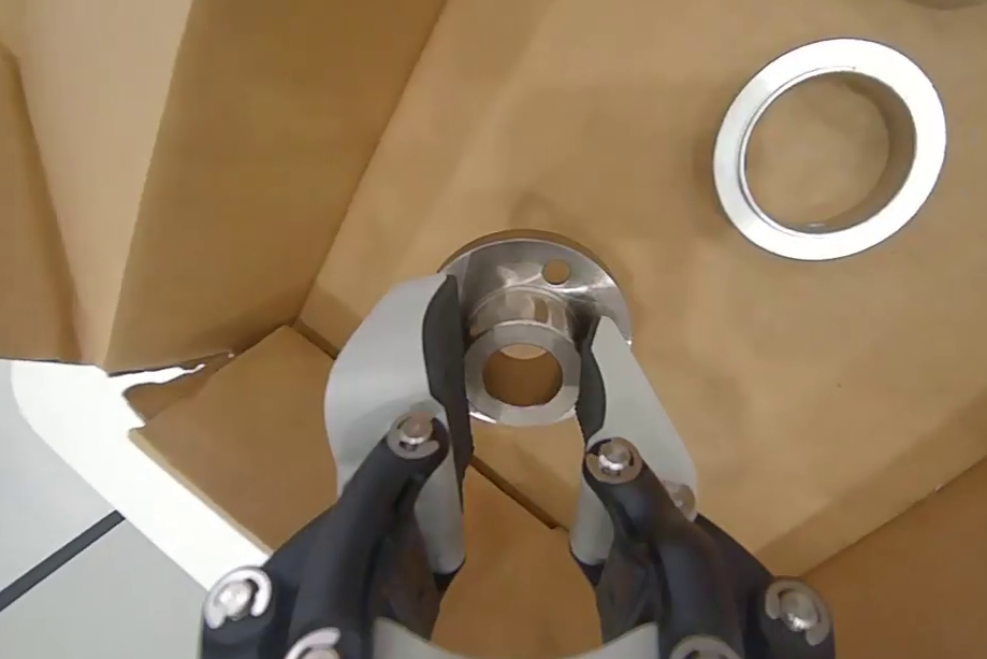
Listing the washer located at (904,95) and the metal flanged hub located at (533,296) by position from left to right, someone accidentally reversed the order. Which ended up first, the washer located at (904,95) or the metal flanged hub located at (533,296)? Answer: the washer
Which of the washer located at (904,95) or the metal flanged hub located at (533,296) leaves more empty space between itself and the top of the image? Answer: the metal flanged hub
